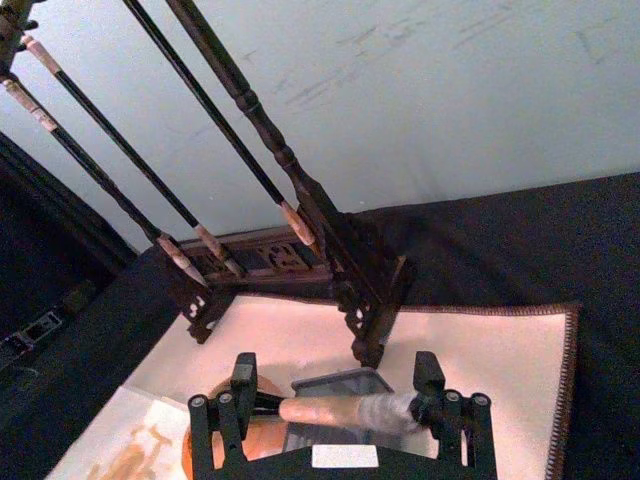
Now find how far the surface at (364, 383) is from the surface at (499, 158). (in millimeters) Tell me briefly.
Roughly 238 mm.
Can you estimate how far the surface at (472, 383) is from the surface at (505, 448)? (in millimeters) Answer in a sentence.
I'd say 42 mm.
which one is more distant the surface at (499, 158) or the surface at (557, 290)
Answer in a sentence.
The surface at (499, 158) is deeper.
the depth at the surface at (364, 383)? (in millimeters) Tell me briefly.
Maybe 232 mm.
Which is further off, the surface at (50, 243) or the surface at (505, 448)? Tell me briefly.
The surface at (50, 243).
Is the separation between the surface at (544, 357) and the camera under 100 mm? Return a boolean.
false
